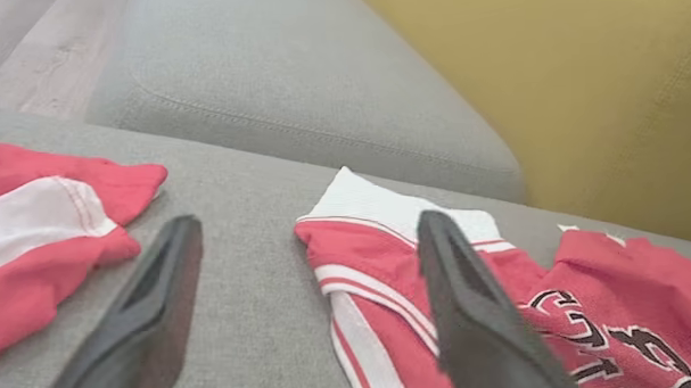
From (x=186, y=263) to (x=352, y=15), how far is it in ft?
3.569

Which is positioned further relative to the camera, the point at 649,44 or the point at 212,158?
the point at 649,44

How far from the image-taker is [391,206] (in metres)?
0.431

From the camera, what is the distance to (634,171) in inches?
28.06

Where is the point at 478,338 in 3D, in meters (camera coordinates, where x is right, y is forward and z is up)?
(0.018, 0.079, -0.020)

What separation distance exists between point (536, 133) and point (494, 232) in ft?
1.496

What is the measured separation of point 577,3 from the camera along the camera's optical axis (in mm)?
803

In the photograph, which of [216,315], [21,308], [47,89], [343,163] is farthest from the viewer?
[47,89]

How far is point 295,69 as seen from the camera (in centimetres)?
69.1

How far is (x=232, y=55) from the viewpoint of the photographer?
665 millimetres

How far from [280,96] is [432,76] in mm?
395

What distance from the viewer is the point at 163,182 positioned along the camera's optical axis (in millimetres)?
360

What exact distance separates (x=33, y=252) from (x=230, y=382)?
10.2cm

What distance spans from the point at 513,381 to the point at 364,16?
119.5 centimetres

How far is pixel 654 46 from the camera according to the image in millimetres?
676

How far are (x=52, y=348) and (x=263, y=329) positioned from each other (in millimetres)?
94

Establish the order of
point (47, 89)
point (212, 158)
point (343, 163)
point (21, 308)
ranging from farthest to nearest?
point (47, 89) → point (343, 163) → point (212, 158) → point (21, 308)

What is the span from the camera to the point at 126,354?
74 mm

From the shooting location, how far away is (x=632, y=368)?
307mm

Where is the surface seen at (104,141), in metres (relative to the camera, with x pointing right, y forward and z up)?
(-0.178, 0.397, 0.039)

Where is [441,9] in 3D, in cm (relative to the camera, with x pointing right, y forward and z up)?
(19.7, 116.3, 38.4)

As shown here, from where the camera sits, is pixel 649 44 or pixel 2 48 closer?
pixel 649 44

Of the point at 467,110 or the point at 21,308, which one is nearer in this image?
the point at 21,308
